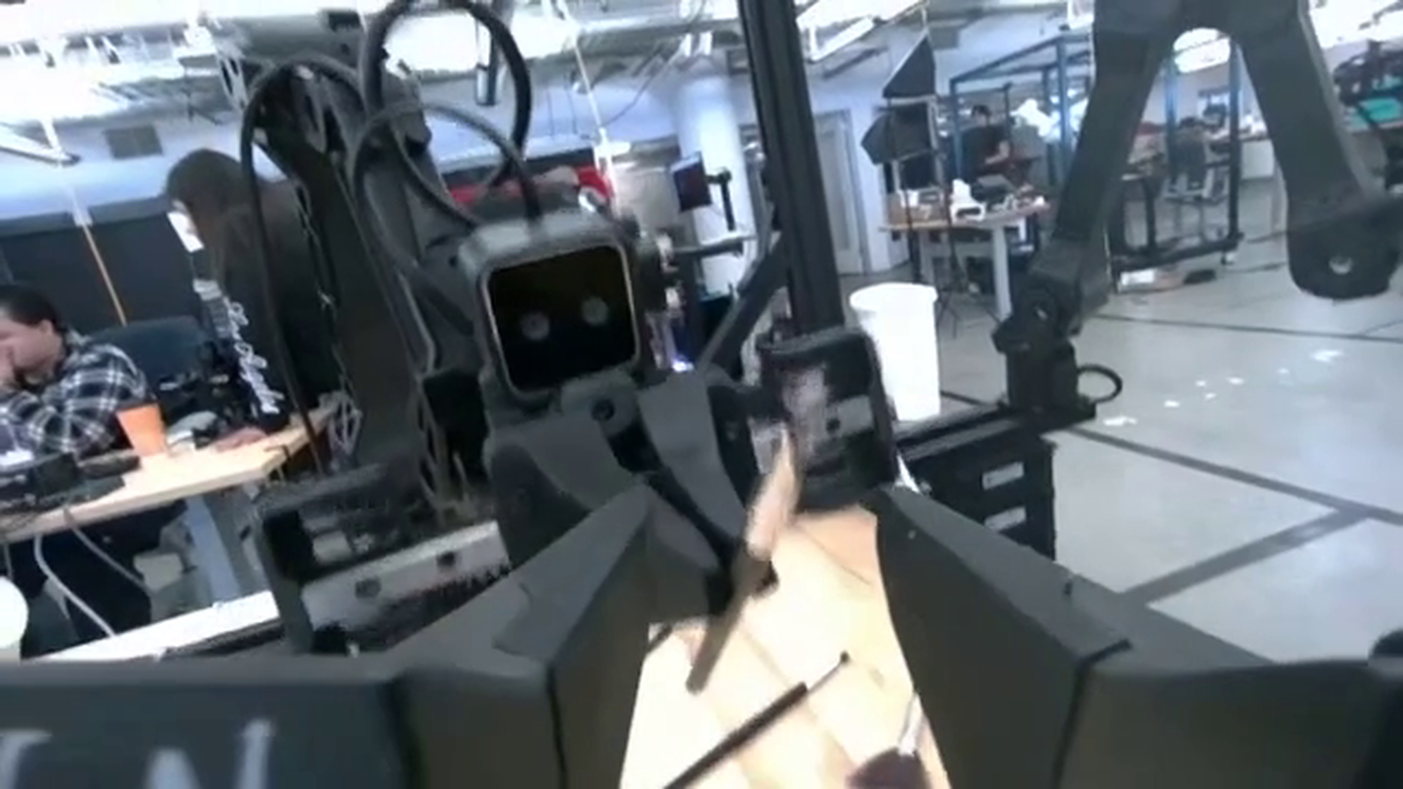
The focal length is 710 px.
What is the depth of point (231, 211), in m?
1.783
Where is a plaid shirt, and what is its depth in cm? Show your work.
Pixel: (60, 413)
Endpoints: (27, 448), (126, 358)
Apparent size = √((126 − 27)² + (448 − 358)²) = 134 px
Physical size ≈ 38.4 cm
Distance = focal length × physical size ÷ apparent size = 710 × 38.4 ÷ 134 = 203.5 cm
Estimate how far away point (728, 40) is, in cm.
440.1
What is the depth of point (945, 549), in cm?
8.3
